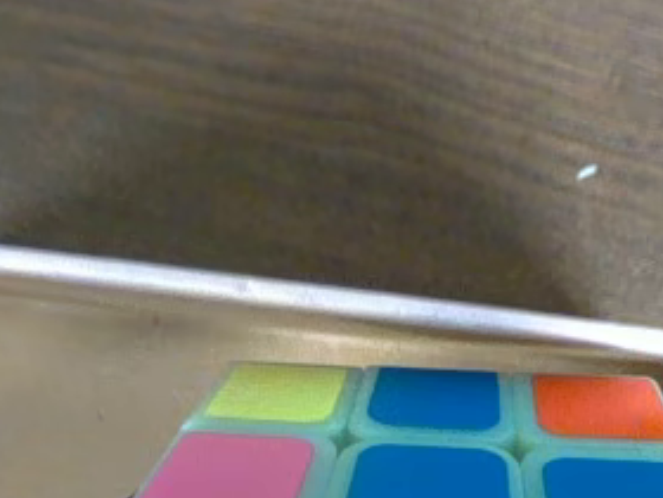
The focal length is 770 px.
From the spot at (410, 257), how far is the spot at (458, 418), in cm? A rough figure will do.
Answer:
11 cm
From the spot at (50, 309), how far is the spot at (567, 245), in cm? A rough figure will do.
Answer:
13 cm
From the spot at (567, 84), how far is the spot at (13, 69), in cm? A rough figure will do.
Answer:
15 cm
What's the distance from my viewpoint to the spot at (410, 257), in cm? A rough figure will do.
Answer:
It's 20 cm away.
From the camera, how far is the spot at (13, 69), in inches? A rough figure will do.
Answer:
Roughly 8 in.
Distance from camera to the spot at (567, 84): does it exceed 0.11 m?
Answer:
Yes
